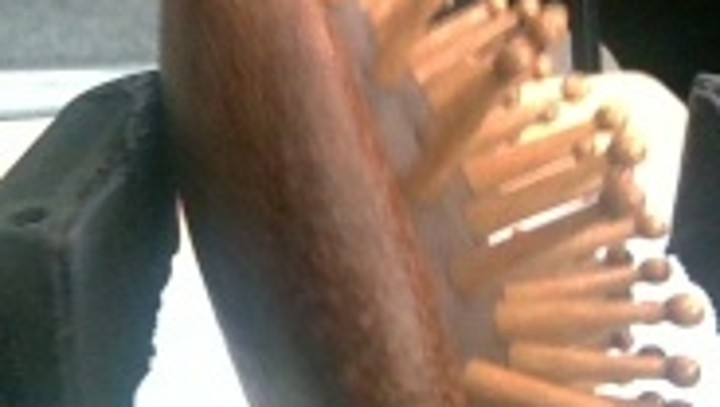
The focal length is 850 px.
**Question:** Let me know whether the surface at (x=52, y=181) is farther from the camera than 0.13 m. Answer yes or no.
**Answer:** No

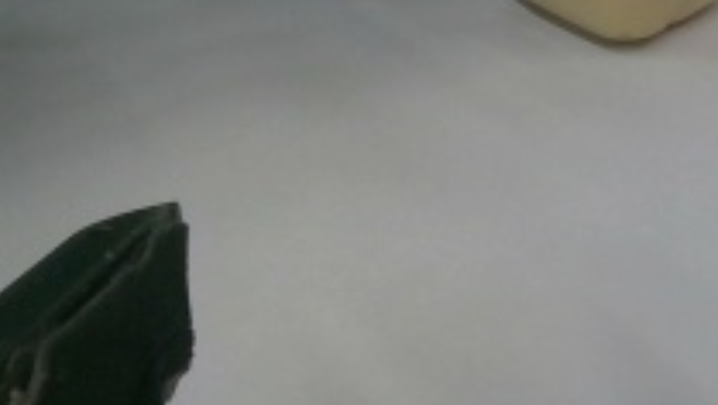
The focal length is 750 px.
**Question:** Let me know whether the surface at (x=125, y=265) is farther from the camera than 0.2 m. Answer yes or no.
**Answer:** No

